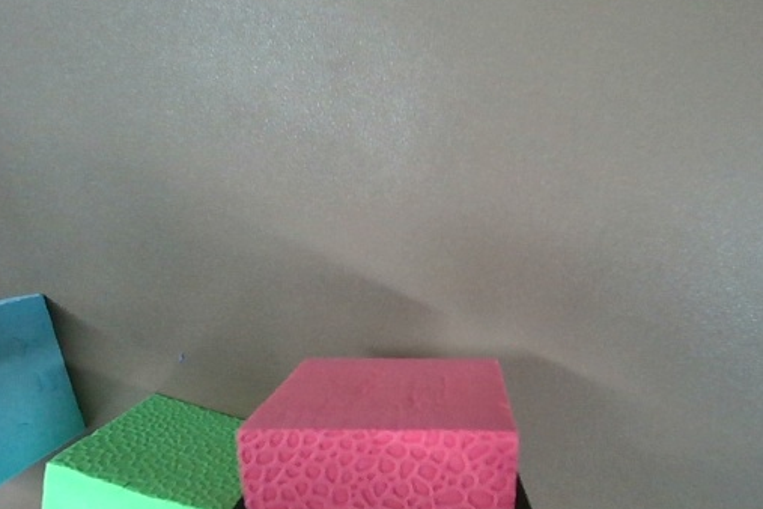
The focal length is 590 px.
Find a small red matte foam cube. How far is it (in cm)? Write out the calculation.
Pixel: (378, 463)
Edges: (247, 503), (513, 505)
Span in the image = sqrt((513 - 247)^2 + (505 - 503)^2) = 266 px
True span: about 5.9 cm
Depth = focal length * true span / span in the image = 590 * 5.9 / 266 = 13.1 cm
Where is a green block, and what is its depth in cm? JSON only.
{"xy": [154, 475], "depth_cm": 18.8}
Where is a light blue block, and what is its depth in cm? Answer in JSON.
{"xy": [9, 411], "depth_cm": 20.8}
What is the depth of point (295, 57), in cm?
20.1
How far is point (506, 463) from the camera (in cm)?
12.2
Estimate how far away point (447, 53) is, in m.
0.196
